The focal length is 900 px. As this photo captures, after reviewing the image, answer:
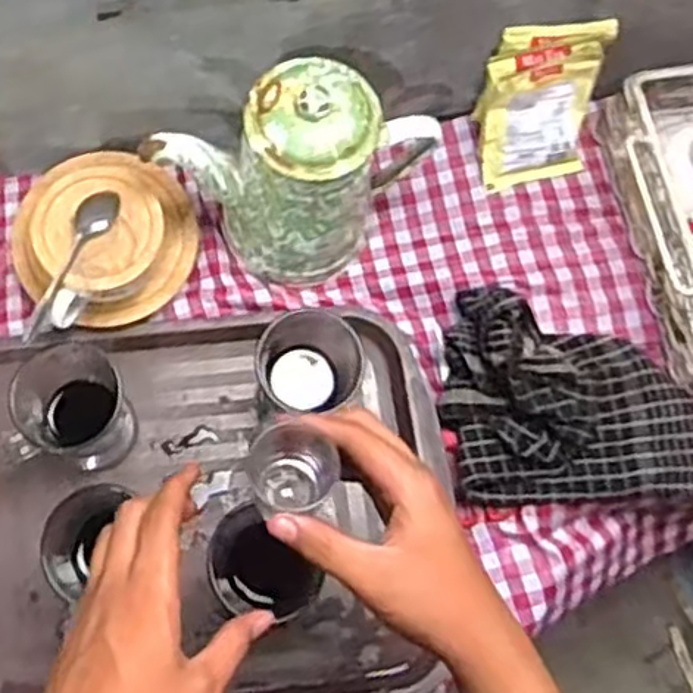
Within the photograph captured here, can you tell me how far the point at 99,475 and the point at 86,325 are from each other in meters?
0.12

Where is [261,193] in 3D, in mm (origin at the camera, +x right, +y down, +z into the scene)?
(-65, -116, 667)

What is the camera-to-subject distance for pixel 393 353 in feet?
2.54

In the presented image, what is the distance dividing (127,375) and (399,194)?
290 millimetres

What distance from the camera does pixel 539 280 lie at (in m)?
0.78

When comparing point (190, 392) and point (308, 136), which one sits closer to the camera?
point (308, 136)

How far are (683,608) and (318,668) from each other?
96.7 centimetres

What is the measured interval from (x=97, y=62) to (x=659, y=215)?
458mm

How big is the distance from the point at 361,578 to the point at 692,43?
0.54 meters

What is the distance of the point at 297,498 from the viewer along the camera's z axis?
0.52 meters

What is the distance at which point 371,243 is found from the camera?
0.80 meters

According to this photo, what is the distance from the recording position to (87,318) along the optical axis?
72.5 cm

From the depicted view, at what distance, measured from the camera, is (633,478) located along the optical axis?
29.12 inches

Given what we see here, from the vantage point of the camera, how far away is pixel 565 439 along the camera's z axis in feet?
2.42

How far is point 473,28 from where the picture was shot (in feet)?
2.27

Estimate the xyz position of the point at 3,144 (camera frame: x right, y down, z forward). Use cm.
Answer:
(-29.4, -17.2, 72.8)

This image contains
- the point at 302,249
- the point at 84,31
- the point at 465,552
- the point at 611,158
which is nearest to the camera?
the point at 465,552

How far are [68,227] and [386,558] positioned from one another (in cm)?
36.2

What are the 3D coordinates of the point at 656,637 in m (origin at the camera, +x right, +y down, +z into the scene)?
(0.471, 0.441, 1.521)

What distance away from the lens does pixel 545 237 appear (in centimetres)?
79.4

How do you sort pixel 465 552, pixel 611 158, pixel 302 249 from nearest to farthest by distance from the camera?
pixel 465 552 → pixel 302 249 → pixel 611 158

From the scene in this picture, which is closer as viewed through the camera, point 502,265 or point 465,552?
point 465,552
